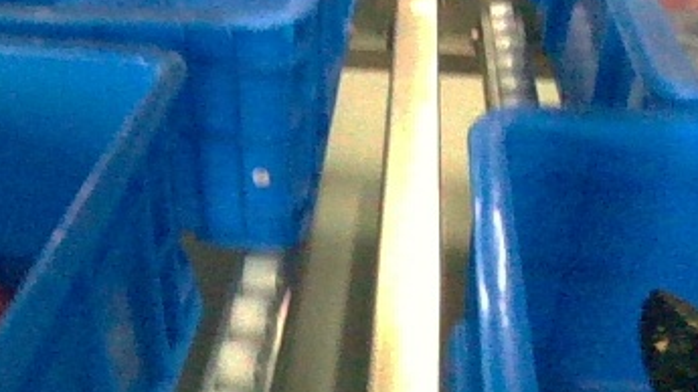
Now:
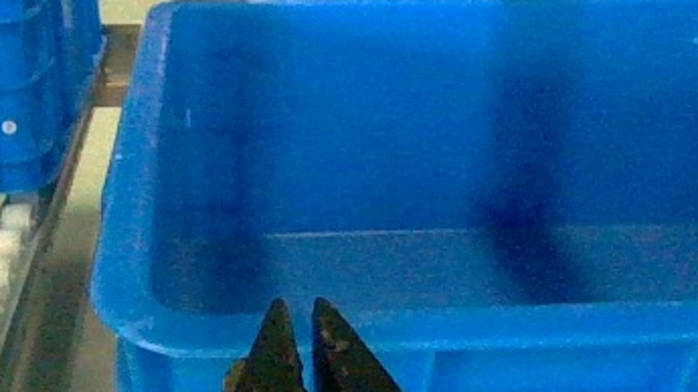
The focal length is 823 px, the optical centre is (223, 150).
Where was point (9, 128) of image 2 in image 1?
[261, 178]
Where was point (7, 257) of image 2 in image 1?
[252, 339]
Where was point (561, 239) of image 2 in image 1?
out of view
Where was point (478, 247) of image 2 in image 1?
out of view
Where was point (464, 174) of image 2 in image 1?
out of view
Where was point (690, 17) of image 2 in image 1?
out of view
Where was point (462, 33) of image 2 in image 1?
out of view
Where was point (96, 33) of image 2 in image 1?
out of view
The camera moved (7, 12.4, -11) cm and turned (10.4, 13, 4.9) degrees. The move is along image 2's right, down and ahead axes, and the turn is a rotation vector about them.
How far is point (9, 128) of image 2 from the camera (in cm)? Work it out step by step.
In image 1: (261, 178)
Lens distortion: small
With the camera's turn undone = (261, 178) rotated by (-10.4, -13, -4.9) degrees = (80, 337)
Parallax in y = 337 − 128 = 209 px
Pixels from centre = 337 − 150 = 187 px
Depth = (focal length × move down − pixels from centre × move ahead) ÷ parallax = (823 × 12.4 − 187 × (-11)) ÷ 209 = (10205.2 − (-2057)) ÷ 209 = 12262.2 ÷ 209 = 58.7 cm
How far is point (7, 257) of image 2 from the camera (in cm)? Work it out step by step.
In image 1: (252, 339)
Lens distortion: small
With the camera's turn undone = (252, 339) rotated by (-10.4, -13, -4.9) degrees = (83, 515)
Parallax in y = 515 − 257 = 258 px
Pixels from centre = 515 − 150 = 365 px
Depth = (focal length × move down − pixels from centre × move ahead) ÷ parallax = (823 × 12.4 − 365 × (-11)) ÷ 258 = (10205.2 − (-4015)) ÷ 258 = 14220.2 ÷ 258 = 55.1 cm
